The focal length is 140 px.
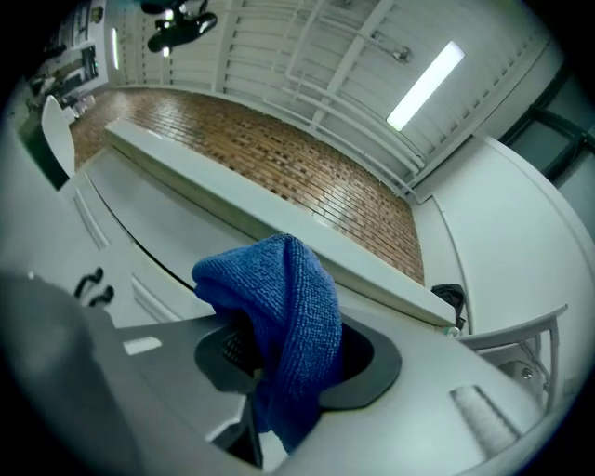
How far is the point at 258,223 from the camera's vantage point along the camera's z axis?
0.158 meters

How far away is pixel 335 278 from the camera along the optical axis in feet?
0.621

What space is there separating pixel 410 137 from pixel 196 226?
7.630ft

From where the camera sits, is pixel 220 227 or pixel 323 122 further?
pixel 323 122

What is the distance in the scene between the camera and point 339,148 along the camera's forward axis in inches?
60.57

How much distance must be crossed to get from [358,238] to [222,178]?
3.064 feet

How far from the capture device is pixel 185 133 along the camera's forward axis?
0.838 m

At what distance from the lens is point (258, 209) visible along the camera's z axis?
0.523ft

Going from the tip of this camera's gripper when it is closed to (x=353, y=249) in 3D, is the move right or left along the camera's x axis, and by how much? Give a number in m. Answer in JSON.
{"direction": "right", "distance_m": 0.082}

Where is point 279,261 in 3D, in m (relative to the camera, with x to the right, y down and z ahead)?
(-0.010, 0.013, 0.071)

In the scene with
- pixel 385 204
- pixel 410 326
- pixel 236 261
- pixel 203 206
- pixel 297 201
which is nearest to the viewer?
pixel 236 261

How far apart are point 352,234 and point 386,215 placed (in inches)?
23.57

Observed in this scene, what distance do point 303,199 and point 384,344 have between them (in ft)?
3.010

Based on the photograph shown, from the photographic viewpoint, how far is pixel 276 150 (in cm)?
108.0

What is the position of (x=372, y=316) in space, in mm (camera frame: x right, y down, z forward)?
(117, 125, 190)

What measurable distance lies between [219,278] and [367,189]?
1.551 metres

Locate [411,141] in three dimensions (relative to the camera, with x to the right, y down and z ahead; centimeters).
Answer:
(147.0, -124.3, 132.0)

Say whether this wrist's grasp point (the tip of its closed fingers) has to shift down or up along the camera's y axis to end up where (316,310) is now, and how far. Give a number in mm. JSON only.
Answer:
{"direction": "up", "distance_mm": 21}

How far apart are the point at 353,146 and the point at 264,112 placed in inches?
47.27

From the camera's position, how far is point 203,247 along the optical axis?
0.516ft

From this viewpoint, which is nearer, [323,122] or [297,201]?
[297,201]

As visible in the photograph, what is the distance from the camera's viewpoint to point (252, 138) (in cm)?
105.5

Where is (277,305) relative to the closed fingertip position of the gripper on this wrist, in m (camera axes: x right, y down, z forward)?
(-0.002, -0.024, -0.050)

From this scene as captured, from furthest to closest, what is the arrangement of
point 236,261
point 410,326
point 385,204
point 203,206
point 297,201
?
1. point 385,204
2. point 297,201
3. point 410,326
4. point 203,206
5. point 236,261

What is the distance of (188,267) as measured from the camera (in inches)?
5.56

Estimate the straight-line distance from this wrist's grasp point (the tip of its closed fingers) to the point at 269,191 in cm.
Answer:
13.7

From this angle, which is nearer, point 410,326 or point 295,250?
point 295,250
